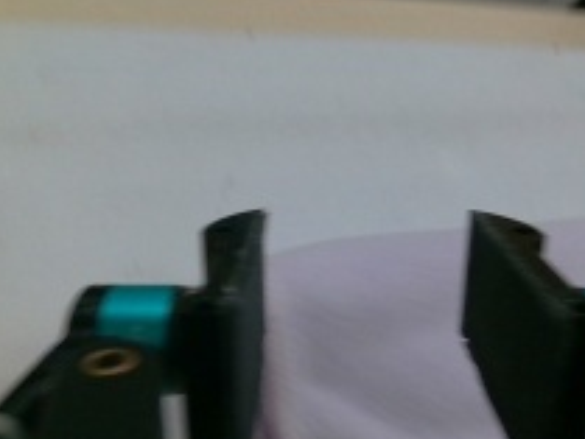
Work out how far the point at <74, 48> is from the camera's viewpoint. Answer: Approximately 25.0 centimeters.
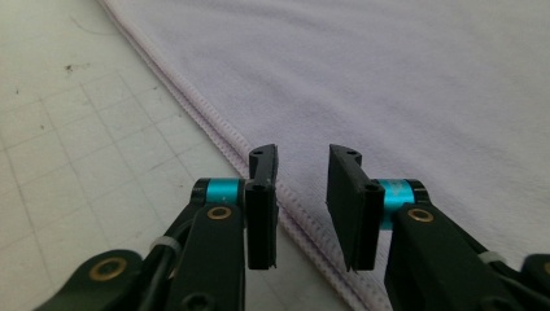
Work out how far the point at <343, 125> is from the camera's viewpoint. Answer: Approximately 15.0 centimeters.
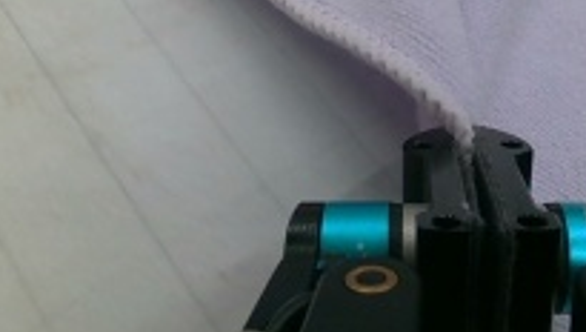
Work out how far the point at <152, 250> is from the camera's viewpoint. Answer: Approximately 11.0 centimeters.
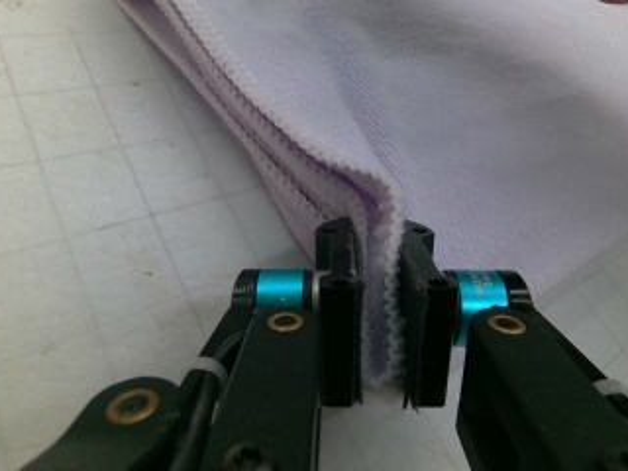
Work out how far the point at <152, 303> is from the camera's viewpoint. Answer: Approximately 9.9 centimeters.
